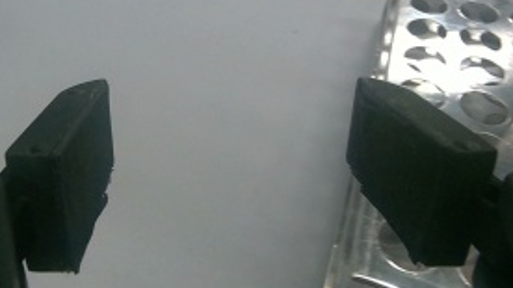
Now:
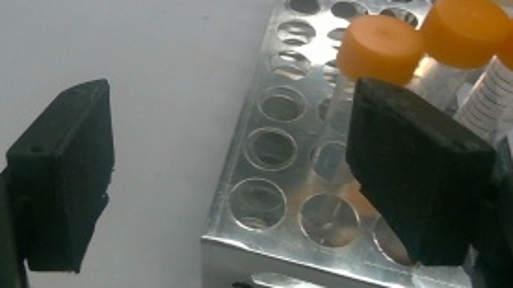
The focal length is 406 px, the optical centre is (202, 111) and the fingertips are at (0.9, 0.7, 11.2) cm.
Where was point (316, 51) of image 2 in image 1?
[450, 79]
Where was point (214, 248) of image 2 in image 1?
[365, 287]
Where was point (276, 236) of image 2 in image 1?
[433, 282]
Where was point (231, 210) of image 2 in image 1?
[381, 248]
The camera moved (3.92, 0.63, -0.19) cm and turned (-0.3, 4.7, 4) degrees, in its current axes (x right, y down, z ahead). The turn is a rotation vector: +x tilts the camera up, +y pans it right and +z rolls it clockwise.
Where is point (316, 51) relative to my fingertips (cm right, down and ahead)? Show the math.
Match in image 1: (450, 79)
Lens distortion: small
With the camera's turn undone = (450, 79) rotated by (0.3, -4.7, -4) degrees = (404, 63)
Parallax in x = 404 - 316 = 88 px
Pixels from centre = 404 - 202 = 202 px
Depth = (focal length × move right - pixels from centre × move ahead) / parallax = (406 × 3.92 - 202 × (-0.19)) / 88 = (1591.52 - (-38.38)) / 88 = 1629.9 / 88 = 18.5 cm
Right of the camera = (x - centre x) × depth / focal length = (316 - 202) × 18.5 / 406 = 5.2 cm
Down from the camera = (y - centre y) × depth / focal length = (51 - 111) × 18.5 / 406 = -2.7 cm
From the fingertips = (right, down, depth) - fingertips = (5.2, -2.7, 18.5) - (0.9, 0.7, 11.2) = (4.3, -3.4, 7.3) cm
Between the fingers? no
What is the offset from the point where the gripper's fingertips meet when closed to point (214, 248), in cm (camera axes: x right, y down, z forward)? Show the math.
Match in image 1: (365, 287)
Lens distortion: small
With the camera's turn undone = (365, 287) rotated by (0.3, -4.7, -4) degrees = (338, 269)
Parallax in x = 338 - 214 = 124 px
Pixels from centre = 338 - 202 = 136 px
Depth = (focal length × move right - pixels from centre × move ahead) / parallax = (406 × 3.92 - 136 × (-0.19)) / 124 = (1591.52 - (-25.84)) / 124 = 1617.36 / 124 = 13.0 cm
Right of the camera = (x - centre x) × depth / focal length = (214 - 202) × 13.0 / 406 = 0.4 cm
Down from the camera = (y - centre y) × depth / focal length = (248 - 111) × 13.0 / 406 = 4.4 cm
From the fingertips = (right, down, depth) - fingertips = (0.4, 4.4, 13.0) - (0.9, 0.7, 11.2) = (-0.5, 3.7, 1.8) cm
Between the fingers? no
